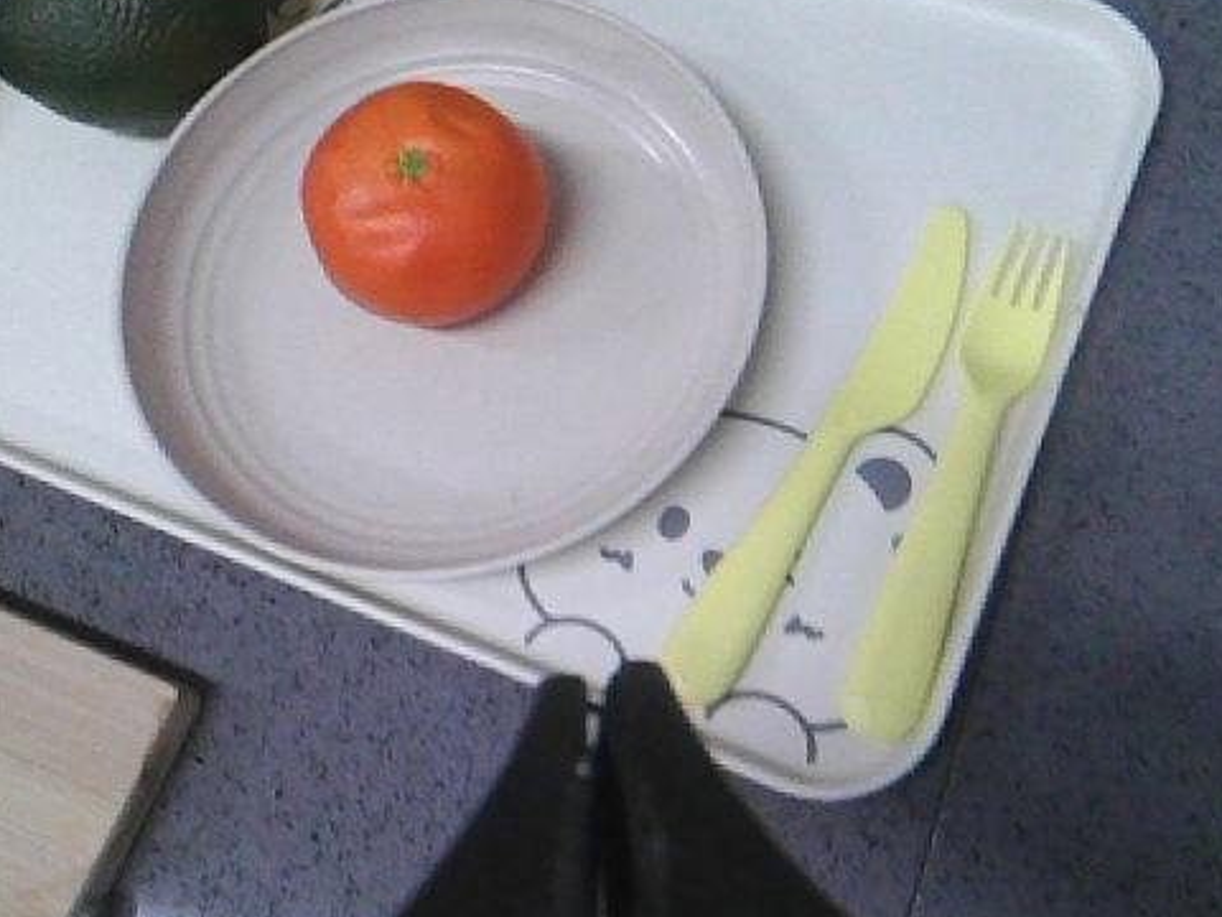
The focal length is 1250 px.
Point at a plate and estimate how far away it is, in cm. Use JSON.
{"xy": [365, 444], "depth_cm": 38.6}
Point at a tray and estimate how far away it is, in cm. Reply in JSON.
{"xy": [892, 82], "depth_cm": 40.7}
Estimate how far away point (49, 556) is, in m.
0.387
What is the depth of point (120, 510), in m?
0.374
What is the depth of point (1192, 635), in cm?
34.5
